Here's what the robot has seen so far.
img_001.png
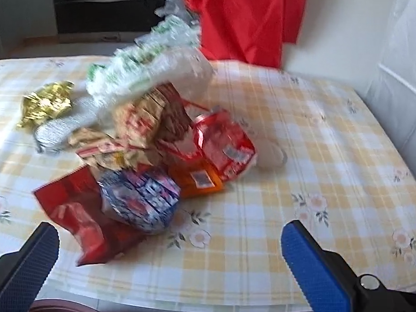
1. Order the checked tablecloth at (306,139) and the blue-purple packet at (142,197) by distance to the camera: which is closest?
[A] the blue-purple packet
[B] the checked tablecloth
[A] the blue-purple packet
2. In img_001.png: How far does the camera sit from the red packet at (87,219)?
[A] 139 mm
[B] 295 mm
[B] 295 mm
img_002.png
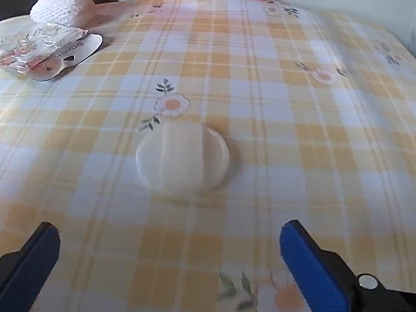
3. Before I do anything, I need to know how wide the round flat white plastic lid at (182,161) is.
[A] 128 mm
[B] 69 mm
[B] 69 mm
